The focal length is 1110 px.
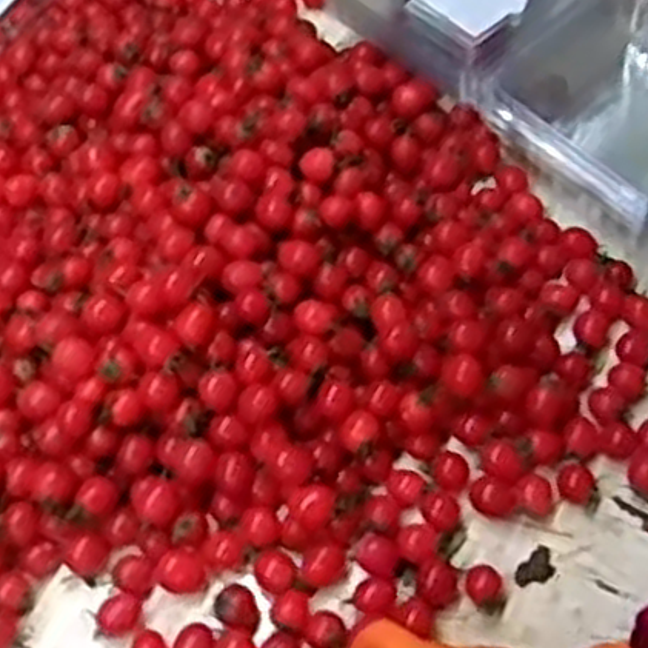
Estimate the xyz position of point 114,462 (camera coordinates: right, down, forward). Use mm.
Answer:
(-128, 84, 709)

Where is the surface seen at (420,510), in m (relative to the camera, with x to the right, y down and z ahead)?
(0.060, 0.113, 0.695)

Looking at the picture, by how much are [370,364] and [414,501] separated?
0.296 feet

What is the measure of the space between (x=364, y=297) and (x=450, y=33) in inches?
9.67

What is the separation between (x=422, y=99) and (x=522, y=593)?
1.178 ft

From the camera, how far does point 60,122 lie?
828 mm

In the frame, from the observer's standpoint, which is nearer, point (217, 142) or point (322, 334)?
point (322, 334)

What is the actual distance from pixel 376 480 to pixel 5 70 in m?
0.449

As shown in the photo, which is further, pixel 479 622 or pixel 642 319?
pixel 642 319

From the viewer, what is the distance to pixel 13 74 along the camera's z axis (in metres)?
0.883

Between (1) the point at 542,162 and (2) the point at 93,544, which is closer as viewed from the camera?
(2) the point at 93,544

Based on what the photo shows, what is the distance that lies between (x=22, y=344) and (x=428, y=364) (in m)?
0.265

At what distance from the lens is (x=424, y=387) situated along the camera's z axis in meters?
0.723

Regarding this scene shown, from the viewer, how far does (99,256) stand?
0.750 metres

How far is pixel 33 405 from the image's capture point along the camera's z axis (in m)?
0.705

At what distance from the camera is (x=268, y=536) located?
695mm

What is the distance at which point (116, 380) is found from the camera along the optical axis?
2.245 feet

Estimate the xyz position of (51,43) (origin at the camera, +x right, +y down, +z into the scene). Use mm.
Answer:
(-218, -224, 882)

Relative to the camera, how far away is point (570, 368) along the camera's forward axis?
72.3cm

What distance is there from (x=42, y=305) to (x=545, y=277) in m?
0.343

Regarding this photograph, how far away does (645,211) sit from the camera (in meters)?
0.722
